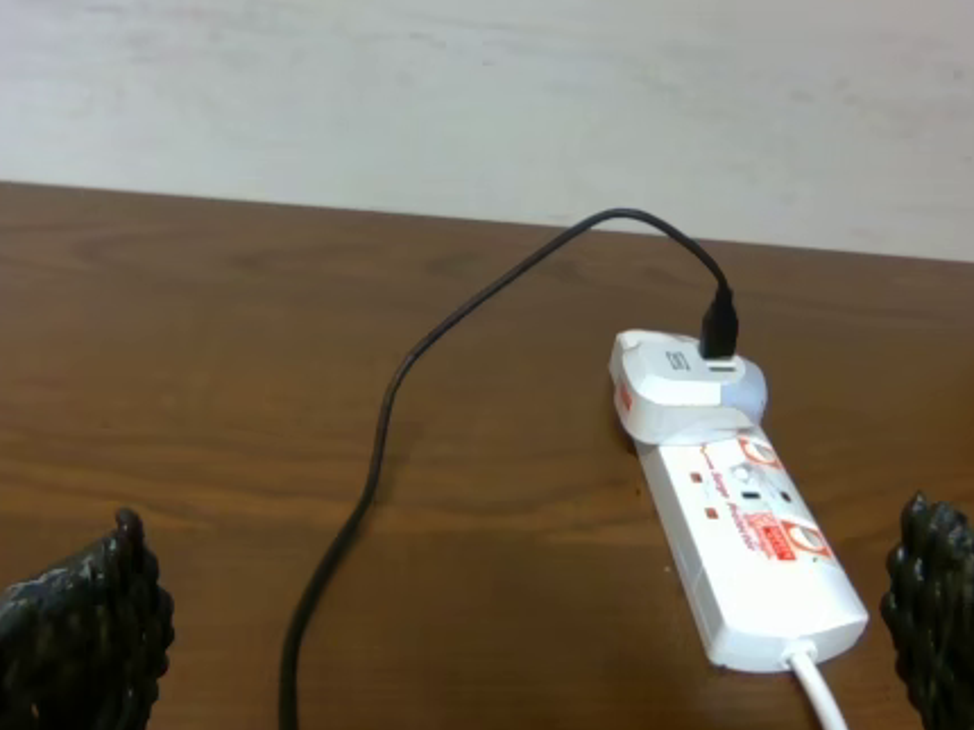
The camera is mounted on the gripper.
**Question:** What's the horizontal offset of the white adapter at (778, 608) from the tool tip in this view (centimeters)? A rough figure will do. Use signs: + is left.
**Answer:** -10

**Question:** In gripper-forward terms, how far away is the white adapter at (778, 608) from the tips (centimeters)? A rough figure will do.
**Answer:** 13

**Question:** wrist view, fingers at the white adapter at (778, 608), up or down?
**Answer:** down

